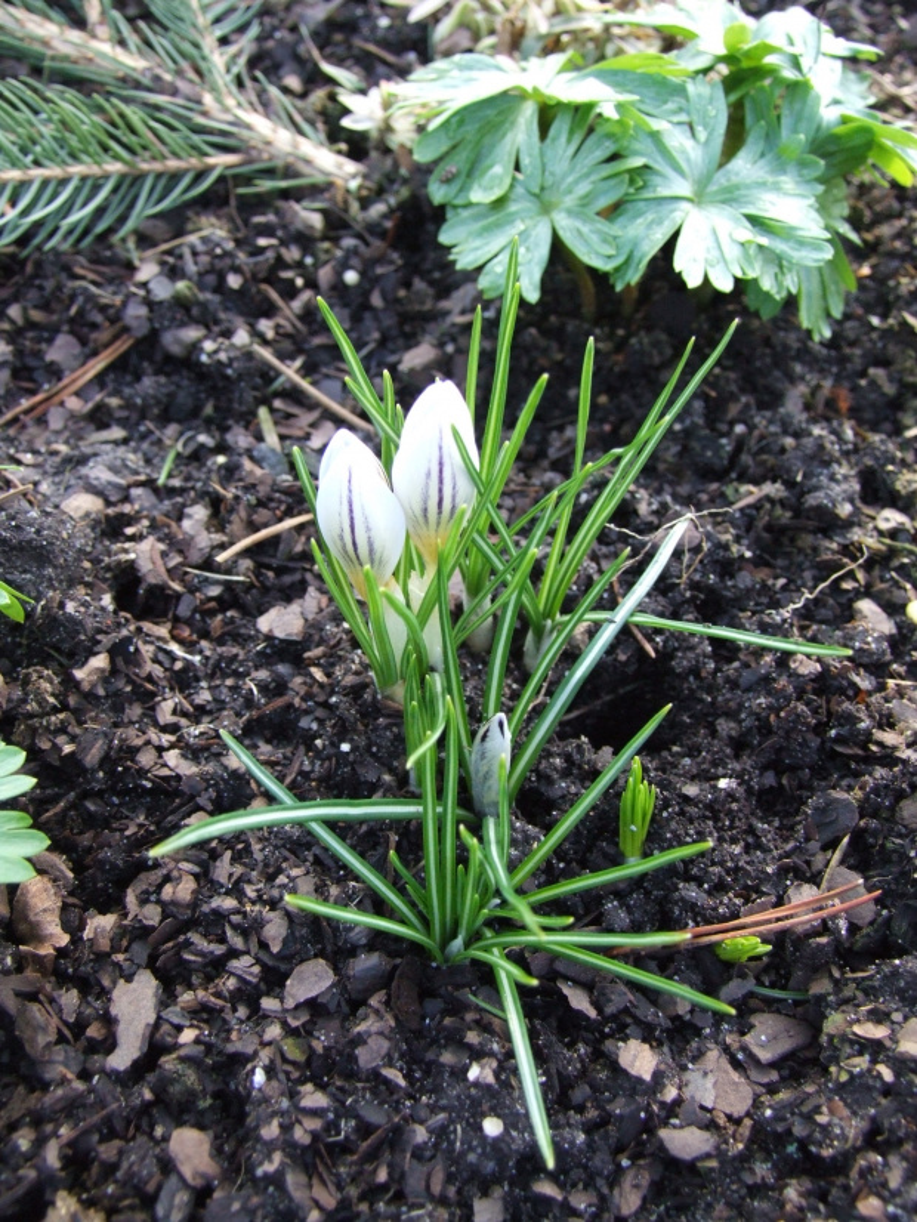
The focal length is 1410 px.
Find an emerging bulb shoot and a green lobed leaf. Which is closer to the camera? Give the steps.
Emerging bulb shoot: pixel (490, 764), depth: about 28.1 cm
Green lobed leaf: pixel (719, 204), depth: about 34.9 cm
Compare the depths: 28.1 < 34.9
Closer to the camera: emerging bulb shoot
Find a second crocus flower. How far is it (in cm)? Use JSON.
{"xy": [434, 466], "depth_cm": 27.1}
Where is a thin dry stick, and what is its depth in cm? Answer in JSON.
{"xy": [790, 922], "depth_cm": 28.4}
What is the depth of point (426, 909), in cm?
27.3
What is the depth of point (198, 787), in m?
0.306
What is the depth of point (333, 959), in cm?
28.3
